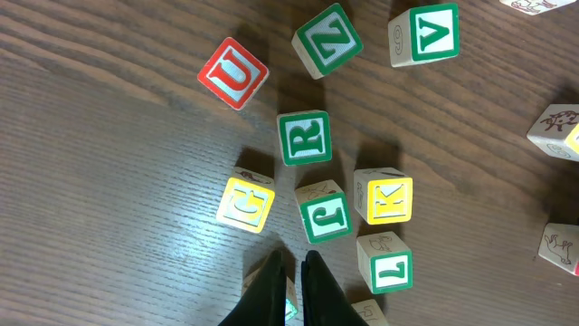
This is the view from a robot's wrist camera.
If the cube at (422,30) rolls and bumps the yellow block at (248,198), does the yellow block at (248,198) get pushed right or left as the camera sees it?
left
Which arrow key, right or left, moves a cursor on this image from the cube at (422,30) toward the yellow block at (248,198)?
left
